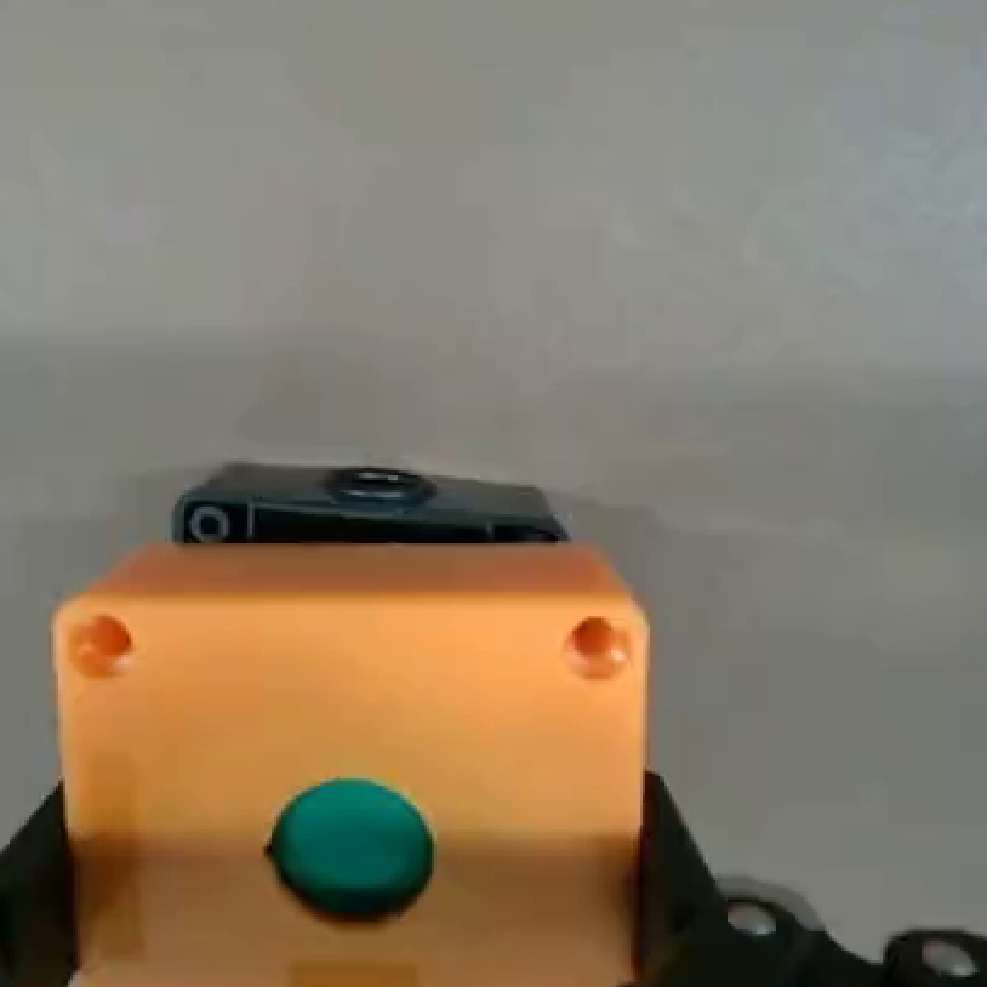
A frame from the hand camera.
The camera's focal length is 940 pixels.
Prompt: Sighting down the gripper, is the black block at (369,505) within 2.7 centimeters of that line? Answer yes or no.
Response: no

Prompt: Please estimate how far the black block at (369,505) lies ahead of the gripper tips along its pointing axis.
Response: 2.0 centimeters or so.

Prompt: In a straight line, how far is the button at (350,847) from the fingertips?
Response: 3.0 centimeters in a straight line.

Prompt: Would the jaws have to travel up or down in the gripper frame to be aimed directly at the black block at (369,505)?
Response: It's up in the gripper's frame.

